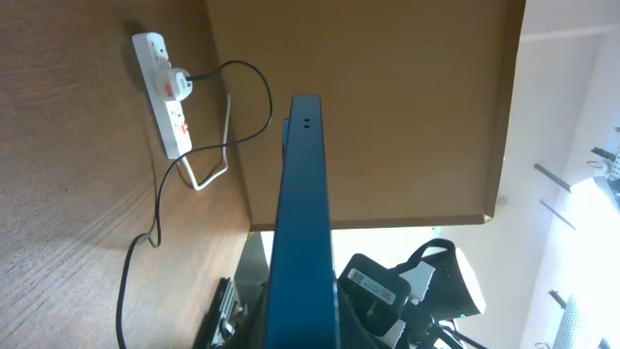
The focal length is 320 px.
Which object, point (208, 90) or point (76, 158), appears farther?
point (208, 90)

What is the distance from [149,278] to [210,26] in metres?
0.66

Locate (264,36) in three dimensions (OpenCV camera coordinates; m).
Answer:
(-0.123, -0.374, 0.846)

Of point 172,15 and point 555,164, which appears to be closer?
point 172,15

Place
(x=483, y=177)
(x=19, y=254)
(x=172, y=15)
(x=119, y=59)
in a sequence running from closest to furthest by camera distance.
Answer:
(x=19, y=254), (x=119, y=59), (x=172, y=15), (x=483, y=177)

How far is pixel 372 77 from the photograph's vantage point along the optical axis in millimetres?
861

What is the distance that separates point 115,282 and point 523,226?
335.4 centimetres

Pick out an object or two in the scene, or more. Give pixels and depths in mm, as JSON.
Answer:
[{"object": "socket", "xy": [167, 97], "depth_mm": 502}]

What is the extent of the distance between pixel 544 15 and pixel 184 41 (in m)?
2.62

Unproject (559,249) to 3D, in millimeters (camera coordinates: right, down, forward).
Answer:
(2278, 681, 2850)

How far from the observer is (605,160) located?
7.653ft

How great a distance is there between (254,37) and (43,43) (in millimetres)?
588

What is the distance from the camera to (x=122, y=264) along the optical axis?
1.350ft

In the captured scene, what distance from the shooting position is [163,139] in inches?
21.26

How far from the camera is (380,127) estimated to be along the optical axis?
3.005 ft

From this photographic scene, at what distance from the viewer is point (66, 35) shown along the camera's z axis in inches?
13.99

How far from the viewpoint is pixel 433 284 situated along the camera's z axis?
0.27 meters

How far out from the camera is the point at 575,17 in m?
2.21
